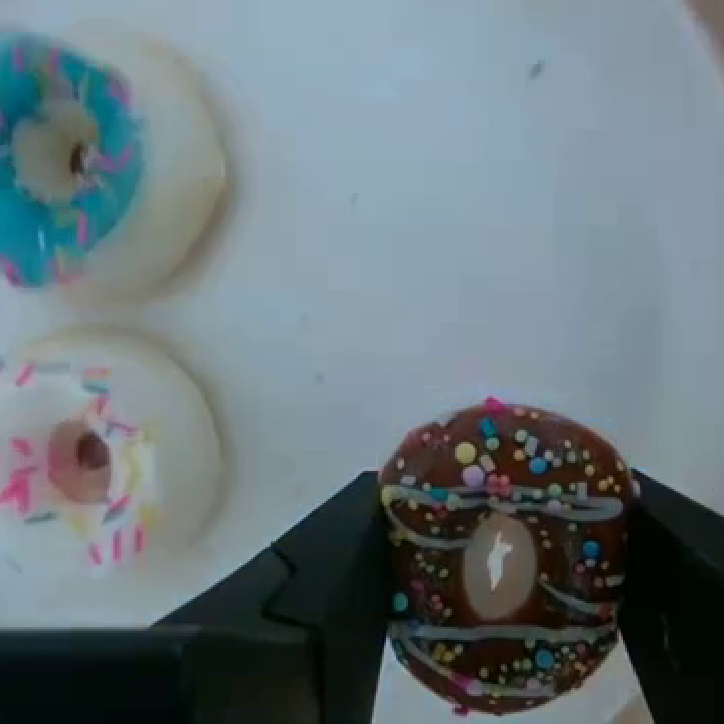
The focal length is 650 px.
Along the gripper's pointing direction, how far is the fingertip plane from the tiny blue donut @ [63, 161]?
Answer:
1.0 in
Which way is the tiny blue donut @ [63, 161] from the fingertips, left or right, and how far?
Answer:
left by 3.0 in
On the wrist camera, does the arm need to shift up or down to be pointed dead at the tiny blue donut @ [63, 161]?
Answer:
up
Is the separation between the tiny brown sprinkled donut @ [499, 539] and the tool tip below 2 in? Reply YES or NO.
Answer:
YES
